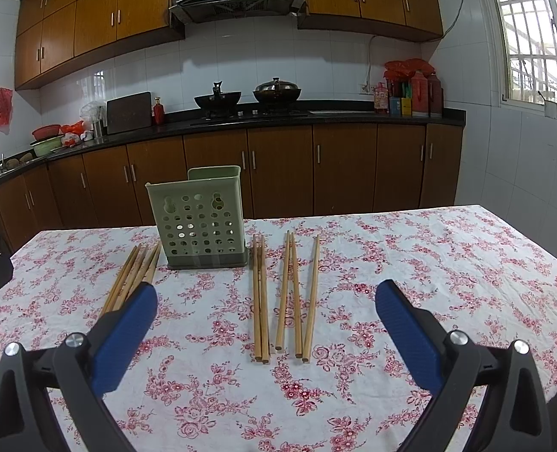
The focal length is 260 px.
**Next: depth of the surface at (239,134) minus depth of the surface at (357,399).
1) 105.0 inches
2) 48.3 inches
3) 22.2 inches
4) 228.2 inches**
2

**Depth reading at the surface at (151,130)?
1) 59.8 inches
2) 12.8 inches
3) 27.7 inches
4) 5.9 inches**
1

**Of the surface at (295,58) and the surface at (114,333), which is a longer way from the camera?
1) the surface at (114,333)
2) the surface at (295,58)**
2

